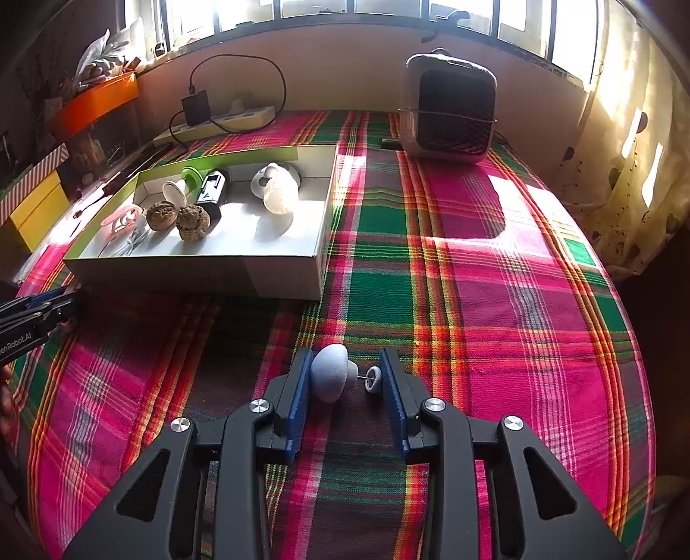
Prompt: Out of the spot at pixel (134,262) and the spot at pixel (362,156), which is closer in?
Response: the spot at pixel (134,262)

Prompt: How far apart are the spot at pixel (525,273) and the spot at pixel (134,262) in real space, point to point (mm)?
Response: 274 millimeters

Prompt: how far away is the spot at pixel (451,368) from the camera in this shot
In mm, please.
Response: 124 millimeters

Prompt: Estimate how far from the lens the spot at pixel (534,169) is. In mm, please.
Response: 459 millimeters

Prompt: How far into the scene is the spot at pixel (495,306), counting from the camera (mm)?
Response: 148 millimeters

